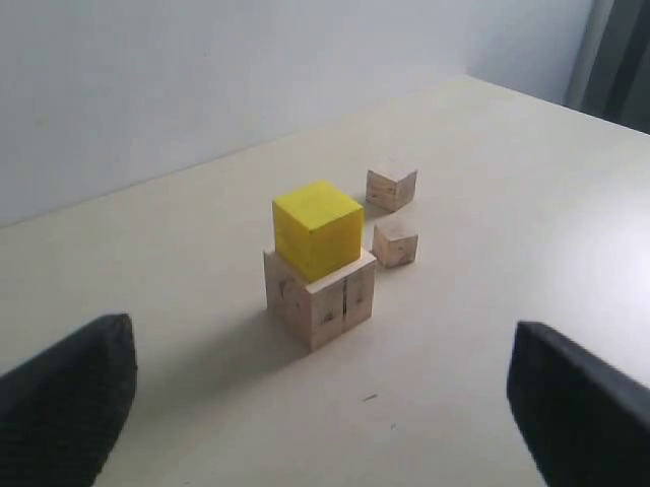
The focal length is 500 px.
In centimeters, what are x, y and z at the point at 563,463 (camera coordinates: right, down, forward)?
(4.6, 4.7, 9.7)

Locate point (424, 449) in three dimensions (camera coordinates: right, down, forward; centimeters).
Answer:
(8.1, 18.4, 40.5)

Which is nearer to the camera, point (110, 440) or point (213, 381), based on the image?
point (110, 440)

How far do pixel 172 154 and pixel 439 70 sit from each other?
1.963 ft

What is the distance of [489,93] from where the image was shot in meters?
1.03

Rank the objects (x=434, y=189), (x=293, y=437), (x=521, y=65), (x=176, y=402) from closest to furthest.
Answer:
(x=293, y=437), (x=176, y=402), (x=434, y=189), (x=521, y=65)

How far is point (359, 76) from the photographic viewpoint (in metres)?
0.92

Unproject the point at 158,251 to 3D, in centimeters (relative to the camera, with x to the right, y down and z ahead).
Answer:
(-20.0, 3.7, 61.2)

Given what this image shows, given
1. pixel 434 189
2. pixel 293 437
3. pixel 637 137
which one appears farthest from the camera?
pixel 637 137

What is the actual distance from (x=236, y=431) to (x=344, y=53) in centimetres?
66.1

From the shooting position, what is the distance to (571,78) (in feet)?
4.66

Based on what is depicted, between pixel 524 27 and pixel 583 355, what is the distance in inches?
49.27

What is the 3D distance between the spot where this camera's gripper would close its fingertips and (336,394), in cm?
34.9

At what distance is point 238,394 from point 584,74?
4.329ft

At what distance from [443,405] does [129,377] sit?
37.6cm

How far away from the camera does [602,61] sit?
1.36 meters

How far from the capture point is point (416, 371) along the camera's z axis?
0.47 metres

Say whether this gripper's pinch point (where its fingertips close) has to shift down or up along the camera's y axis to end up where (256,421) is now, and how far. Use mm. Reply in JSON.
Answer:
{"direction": "down", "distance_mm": 138}

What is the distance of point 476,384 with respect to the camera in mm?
455

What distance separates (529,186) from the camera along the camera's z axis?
73.6cm

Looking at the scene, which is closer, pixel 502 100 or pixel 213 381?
pixel 213 381

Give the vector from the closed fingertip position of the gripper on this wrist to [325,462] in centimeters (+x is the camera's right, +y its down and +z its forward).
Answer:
(0.1, 15.8, 27.7)

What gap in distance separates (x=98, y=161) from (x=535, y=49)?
3.491 ft

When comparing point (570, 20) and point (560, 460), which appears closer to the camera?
point (560, 460)

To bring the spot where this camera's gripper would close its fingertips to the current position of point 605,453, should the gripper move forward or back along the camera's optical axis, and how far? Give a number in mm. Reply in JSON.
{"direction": "back", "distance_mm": 36}

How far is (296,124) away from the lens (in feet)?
2.87

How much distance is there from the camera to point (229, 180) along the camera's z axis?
749 millimetres
